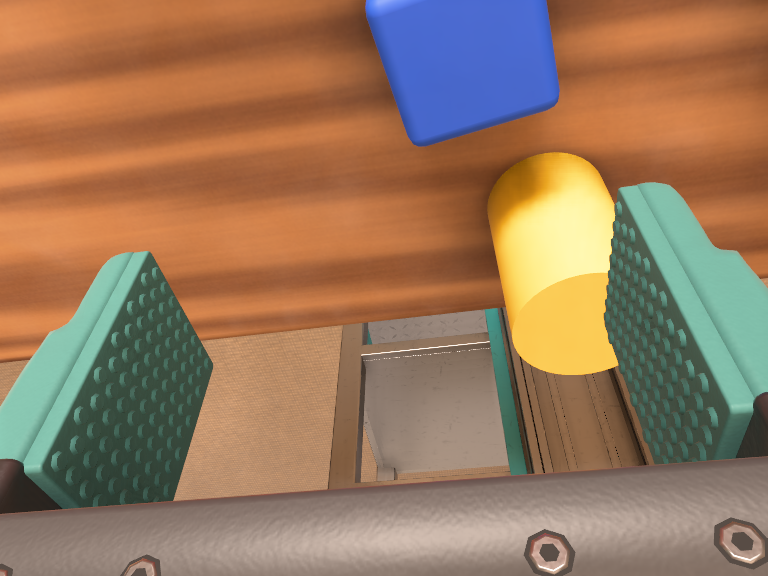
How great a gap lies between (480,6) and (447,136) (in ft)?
0.159

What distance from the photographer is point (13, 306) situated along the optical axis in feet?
1.202

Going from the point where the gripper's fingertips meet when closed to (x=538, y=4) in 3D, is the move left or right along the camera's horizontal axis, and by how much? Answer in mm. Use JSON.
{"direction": "right", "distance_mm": 51}

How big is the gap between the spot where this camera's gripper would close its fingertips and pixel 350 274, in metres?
0.215

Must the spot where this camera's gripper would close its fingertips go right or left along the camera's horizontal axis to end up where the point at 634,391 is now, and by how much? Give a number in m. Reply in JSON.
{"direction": "right", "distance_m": 0.048}

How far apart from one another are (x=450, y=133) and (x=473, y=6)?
0.047m

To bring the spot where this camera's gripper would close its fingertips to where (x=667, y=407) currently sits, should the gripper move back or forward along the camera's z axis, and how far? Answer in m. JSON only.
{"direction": "back", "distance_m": 0.033}

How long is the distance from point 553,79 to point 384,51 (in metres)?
0.062

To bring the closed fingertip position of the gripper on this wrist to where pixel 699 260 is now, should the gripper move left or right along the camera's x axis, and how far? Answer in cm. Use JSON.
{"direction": "right", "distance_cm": 4.9}

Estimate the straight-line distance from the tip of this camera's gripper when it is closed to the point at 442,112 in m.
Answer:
0.115

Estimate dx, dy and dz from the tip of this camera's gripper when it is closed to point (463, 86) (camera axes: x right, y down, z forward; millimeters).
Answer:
(28, -74, 85)

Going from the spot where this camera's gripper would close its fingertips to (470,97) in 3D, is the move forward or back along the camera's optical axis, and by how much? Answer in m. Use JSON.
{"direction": "forward", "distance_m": 0.088}

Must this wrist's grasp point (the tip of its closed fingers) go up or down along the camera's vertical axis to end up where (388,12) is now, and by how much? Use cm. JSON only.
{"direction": "up", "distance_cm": 9.3}

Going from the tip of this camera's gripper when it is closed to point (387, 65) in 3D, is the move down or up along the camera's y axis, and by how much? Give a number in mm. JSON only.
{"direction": "up", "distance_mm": 80}

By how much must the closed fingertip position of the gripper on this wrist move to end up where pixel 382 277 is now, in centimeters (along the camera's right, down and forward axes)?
(-0.2, -0.6, 21.5)

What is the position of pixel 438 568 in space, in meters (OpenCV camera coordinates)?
(0.005, 0.028, 0.059)

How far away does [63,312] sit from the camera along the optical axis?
14.54 inches

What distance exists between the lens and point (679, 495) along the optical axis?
0.060m

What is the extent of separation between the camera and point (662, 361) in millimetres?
97

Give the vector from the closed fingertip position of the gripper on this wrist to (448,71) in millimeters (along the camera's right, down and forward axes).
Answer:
(22, -78, 82)
